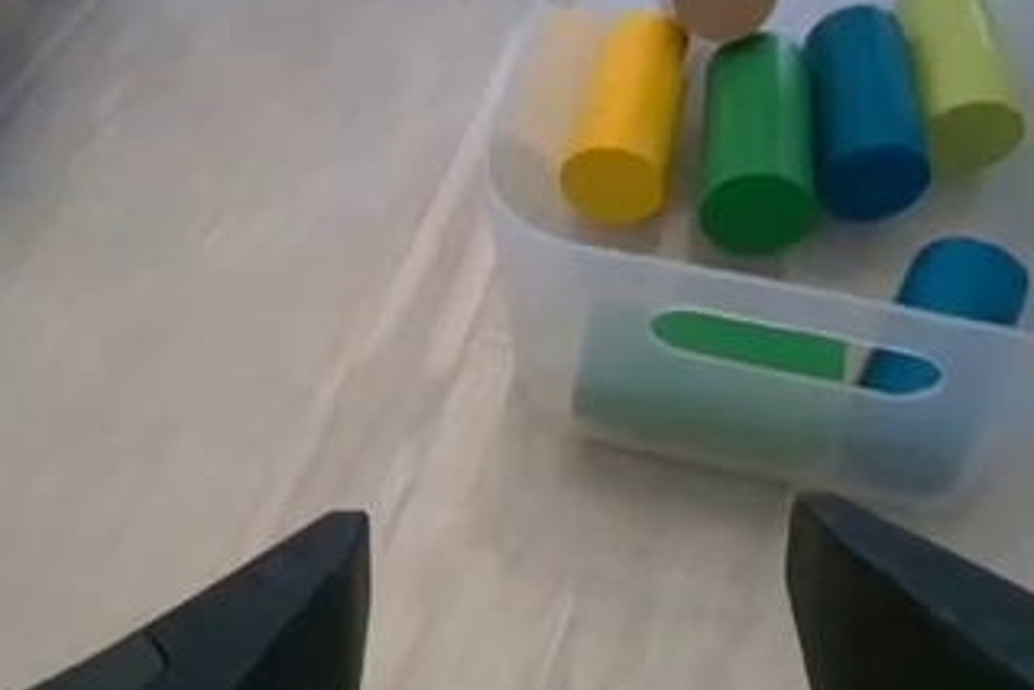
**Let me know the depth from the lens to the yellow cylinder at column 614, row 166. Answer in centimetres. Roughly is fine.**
29

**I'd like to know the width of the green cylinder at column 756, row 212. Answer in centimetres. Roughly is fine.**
3

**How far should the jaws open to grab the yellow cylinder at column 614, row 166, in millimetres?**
26

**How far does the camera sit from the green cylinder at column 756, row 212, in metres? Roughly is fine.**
0.28

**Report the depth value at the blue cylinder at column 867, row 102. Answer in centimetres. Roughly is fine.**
29

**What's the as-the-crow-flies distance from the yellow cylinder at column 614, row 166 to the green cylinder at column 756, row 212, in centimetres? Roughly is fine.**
4

